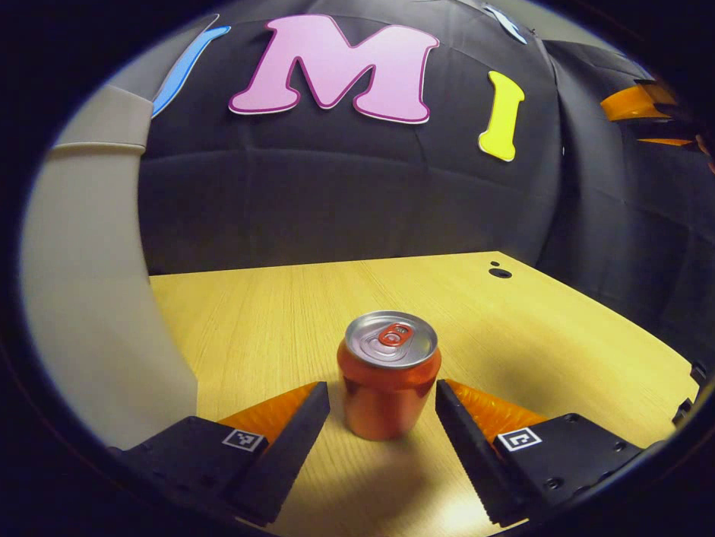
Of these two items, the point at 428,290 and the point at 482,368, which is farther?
the point at 428,290

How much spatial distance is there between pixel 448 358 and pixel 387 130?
17.10 inches

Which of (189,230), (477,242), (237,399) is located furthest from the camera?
(477,242)

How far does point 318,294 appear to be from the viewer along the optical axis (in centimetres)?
40.4

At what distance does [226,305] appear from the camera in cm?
35.2

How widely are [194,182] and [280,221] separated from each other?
19.5cm

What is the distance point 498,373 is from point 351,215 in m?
0.40

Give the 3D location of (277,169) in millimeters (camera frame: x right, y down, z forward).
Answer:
(-142, -193, 376)

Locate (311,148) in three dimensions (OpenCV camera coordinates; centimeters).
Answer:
(-8.5, -23.4, 36.9)

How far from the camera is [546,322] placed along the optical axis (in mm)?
326

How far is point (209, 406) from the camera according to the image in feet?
0.57

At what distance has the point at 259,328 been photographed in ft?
1.02

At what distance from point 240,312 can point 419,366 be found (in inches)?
12.00

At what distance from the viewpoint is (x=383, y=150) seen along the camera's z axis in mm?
403

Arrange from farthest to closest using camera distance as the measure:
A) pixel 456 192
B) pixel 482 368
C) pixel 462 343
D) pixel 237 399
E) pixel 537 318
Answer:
pixel 456 192, pixel 537 318, pixel 462 343, pixel 482 368, pixel 237 399

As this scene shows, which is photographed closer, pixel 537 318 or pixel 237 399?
pixel 237 399

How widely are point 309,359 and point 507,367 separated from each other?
24.6 cm

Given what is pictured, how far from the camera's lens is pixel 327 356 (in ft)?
0.89

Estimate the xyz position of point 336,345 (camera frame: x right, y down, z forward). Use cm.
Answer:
(-2.7, 10.9, 28.9)

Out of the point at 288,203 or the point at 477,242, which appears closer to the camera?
the point at 288,203

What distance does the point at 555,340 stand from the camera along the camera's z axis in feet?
0.91

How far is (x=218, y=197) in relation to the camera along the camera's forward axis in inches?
14.49

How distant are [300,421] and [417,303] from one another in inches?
12.79
